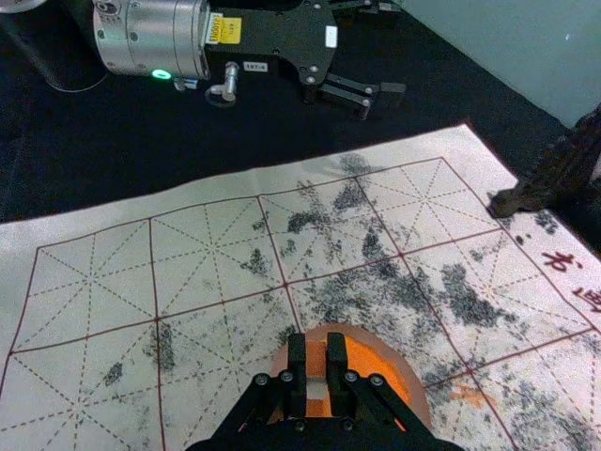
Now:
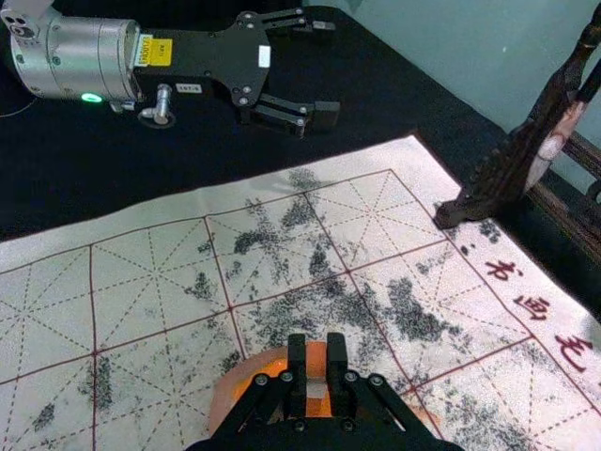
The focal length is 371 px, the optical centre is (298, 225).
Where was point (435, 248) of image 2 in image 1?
[489, 236]
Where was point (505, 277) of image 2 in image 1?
[563, 269]
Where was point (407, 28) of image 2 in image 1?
[459, 17]
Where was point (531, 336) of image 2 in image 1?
[592, 328]
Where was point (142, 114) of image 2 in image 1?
[210, 90]
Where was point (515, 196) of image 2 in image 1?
[577, 187]
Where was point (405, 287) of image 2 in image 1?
[459, 273]
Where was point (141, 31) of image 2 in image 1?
[211, 9]
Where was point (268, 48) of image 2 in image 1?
[335, 28]
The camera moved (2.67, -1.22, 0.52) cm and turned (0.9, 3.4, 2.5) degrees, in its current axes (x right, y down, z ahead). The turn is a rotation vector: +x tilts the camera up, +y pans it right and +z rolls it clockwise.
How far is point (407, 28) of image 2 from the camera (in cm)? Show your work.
Match in image 1: (459, 17)
Lens distortion: small
Without the rotation = (459, 17) rotated by (-0.9, -3.4, -2.5) degrees = (424, 23)
Parallax in x = 424 − 407 = 17 px
Pixels from centre = 424 − 298 = 126 px
Depth = (focal length × move right − pixels from centre × move ahead) / parallax = (371 × 2.67 − 126 × 0.52) / 17 = (990.57 − 65.52) / 17 = 925.05 / 17 = 54.4 cm
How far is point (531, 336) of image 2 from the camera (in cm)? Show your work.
Match in image 1: (592, 328)
Lens distortion: small
Without the rotation = (592, 328) rotated by (-0.9, -3.4, -2.5) degrees = (563, 318)
Parallax in x = 563 − 531 = 32 px
Pixels from centre = 563 − 298 = 265 px
Depth = (focal length × move right − pixels from centre × move ahead) / parallax = (371 × 2.67 − 265 × 0.52) / 32 = (990.57 − 137.8) / 32 = 852.77 / 32 = 26.6 cm
